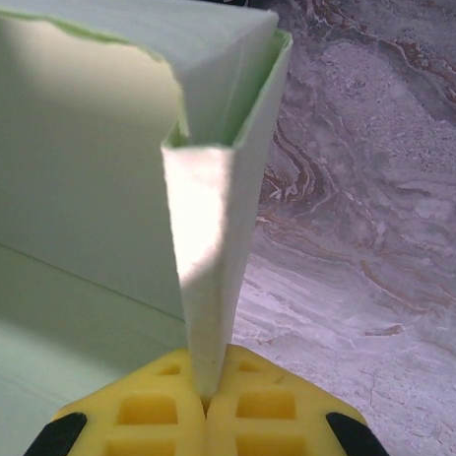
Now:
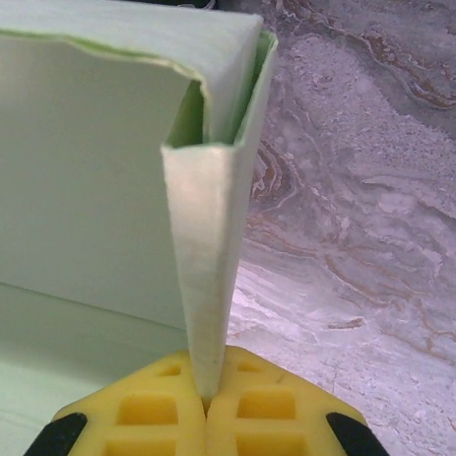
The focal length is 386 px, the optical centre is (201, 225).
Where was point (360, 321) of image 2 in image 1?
[399, 328]
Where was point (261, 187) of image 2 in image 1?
[294, 192]
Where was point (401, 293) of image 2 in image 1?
[440, 300]
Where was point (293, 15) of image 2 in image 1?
[324, 20]
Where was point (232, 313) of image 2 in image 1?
[263, 319]
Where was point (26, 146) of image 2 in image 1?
[107, 136]
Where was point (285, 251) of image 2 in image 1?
[319, 256]
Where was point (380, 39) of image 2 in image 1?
[414, 45]
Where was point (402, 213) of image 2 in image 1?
[439, 218]
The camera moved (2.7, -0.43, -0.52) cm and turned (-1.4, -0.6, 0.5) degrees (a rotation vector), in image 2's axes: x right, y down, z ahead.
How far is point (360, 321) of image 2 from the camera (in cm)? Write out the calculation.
Match in image 1: (399, 328)
Lens distortion: small
Without the rotation = (399, 328) rotated by (1.4, 0.6, -0.5) degrees = (404, 317)
Parallax in x = 404 - 360 = 44 px
Pixels from centre = 404 - 201 = 203 px
Depth = (focal length * move right - pixels from centre * move ahead) / parallax = (386 * 2.7 - 203 * (-0.52)) / 44 = (1042.2 - (-105.56)) / 44 = 1147.76 / 44 = 26.1 cm
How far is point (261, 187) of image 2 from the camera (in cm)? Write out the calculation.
Match in image 1: (294, 192)
Lens distortion: small
Without the rotation = (294, 192) rotated by (1.4, 0.6, -0.5) degrees = (298, 182)
Parallax in x = 298 - 261 = 37 px
Pixels from centre = 298 - 201 = 97 px
Depth = (focal length * move right - pixels from centre * move ahead) / parallax = (386 * 2.7 - 97 * (-0.52)) / 37 = (1042.2 - (-50.44)) / 37 = 1092.64 / 37 = 29.5 cm
